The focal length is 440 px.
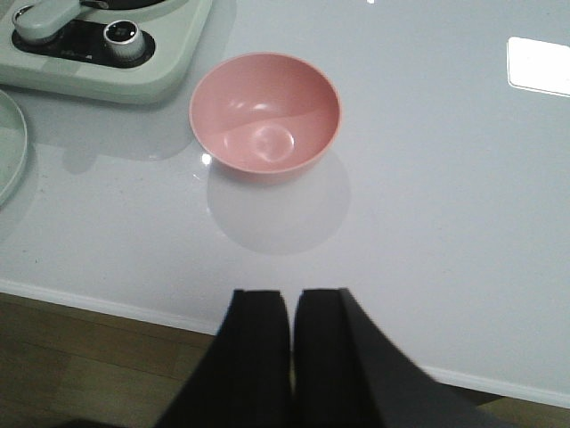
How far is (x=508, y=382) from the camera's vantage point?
1.133ft

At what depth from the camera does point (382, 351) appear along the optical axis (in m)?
0.08

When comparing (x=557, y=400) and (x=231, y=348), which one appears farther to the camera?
(x=557, y=400)

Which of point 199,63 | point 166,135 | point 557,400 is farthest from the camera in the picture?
point 199,63

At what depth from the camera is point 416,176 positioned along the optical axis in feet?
1.40

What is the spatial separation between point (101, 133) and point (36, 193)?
0.271 feet

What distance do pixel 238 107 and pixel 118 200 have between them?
0.463ft

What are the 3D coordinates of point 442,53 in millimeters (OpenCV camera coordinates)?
(182, -171, 503)

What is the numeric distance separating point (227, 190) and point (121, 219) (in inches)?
3.89

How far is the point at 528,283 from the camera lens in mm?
383

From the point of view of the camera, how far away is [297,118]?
16.90 inches

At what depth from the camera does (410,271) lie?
0.38 m

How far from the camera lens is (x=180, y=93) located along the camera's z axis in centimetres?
46.5

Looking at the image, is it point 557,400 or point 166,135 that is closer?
point 557,400

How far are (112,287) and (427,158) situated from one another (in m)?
0.32

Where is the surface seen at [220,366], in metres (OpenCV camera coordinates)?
(-0.011, 0.029, 0.079)

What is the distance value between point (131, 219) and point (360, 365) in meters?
0.35

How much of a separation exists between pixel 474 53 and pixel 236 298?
0.50 meters

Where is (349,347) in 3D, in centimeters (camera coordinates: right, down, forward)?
(1.3, 2.8, 8.6)

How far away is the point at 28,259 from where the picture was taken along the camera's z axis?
0.38m

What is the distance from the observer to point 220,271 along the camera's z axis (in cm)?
37.9

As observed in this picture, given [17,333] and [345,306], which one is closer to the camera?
[345,306]

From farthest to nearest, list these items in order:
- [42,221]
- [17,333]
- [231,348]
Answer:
[17,333], [42,221], [231,348]
